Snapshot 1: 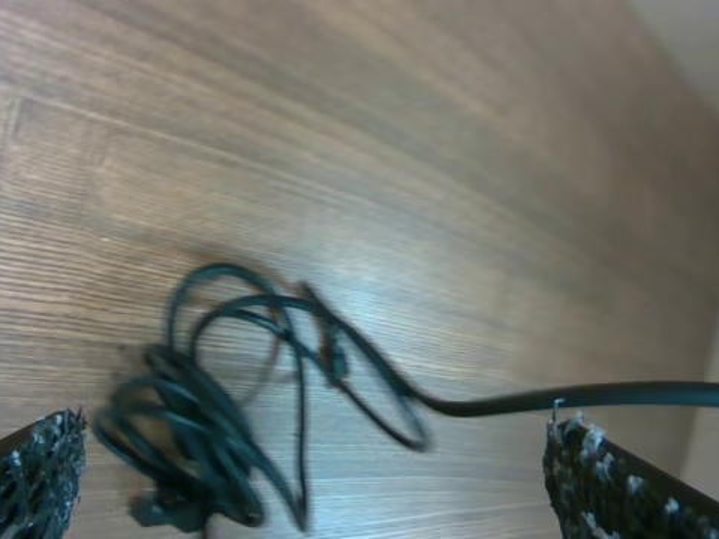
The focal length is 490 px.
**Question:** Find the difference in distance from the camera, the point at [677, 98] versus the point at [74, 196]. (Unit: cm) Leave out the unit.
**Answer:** 37.5

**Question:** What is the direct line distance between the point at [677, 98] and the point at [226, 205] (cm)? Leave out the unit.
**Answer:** 57.4

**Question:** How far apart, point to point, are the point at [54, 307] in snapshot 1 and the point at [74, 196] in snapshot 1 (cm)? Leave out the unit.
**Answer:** 5.3

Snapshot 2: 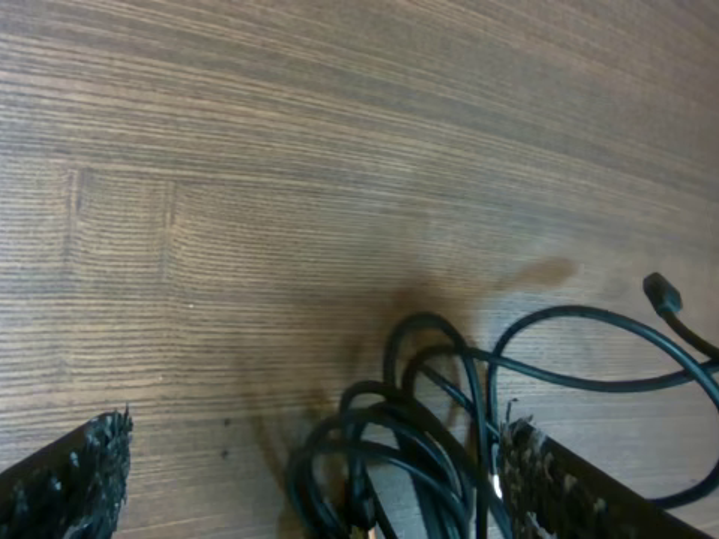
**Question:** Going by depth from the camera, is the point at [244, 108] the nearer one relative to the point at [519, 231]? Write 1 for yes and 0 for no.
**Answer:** 1

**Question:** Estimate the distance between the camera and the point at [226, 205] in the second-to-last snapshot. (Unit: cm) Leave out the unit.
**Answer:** 26.4

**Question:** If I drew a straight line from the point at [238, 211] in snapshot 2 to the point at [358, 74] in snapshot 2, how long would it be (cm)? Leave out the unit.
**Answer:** 9.2

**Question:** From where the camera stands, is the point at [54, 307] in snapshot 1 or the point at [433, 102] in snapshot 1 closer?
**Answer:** point at [54, 307] in snapshot 1

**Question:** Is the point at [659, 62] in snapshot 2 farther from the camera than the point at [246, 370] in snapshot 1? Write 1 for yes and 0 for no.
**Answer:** 1

